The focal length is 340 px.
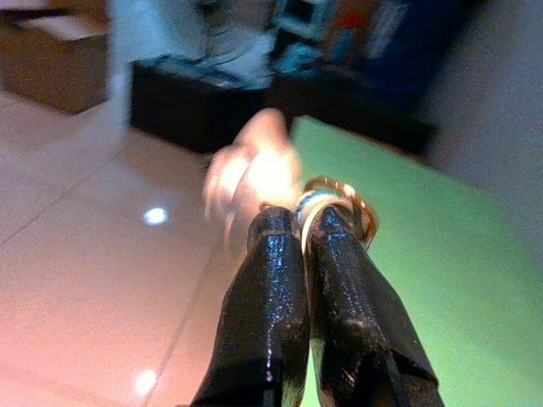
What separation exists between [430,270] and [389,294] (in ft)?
1.41

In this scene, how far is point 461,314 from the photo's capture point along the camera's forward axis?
399 millimetres

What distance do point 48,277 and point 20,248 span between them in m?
0.12

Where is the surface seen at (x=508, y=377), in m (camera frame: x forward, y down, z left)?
(0.347, 0.180, -0.240)

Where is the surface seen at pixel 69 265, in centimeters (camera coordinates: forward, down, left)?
(89.2, 17.1, 53.2)

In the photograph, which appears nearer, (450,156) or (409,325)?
(409,325)

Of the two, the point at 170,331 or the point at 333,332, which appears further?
the point at 170,331

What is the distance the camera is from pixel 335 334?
61 mm

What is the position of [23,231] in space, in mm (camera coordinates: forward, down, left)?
(926, 85, 678)

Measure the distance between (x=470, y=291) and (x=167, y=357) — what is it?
26.24 inches

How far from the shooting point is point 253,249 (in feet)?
0.25

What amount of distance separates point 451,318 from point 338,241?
1.266ft

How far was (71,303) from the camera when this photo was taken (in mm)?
824

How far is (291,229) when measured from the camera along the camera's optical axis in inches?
3.12

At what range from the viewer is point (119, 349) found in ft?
2.56

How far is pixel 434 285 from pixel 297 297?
0.42 meters

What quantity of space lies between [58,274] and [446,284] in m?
0.89

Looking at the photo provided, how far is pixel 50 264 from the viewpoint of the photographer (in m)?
0.88

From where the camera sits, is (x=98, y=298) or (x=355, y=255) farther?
(x=98, y=298)

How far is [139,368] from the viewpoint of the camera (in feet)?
2.51

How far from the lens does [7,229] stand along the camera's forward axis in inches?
36.14
